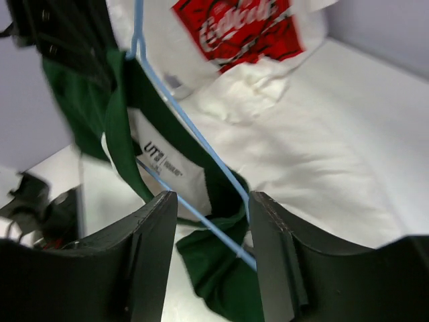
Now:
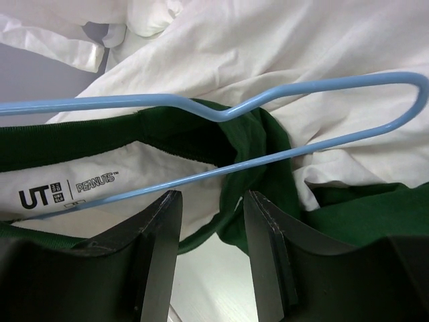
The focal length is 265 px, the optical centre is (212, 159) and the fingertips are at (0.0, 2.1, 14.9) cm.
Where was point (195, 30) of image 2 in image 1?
[248, 138]
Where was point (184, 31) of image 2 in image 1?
[239, 134]
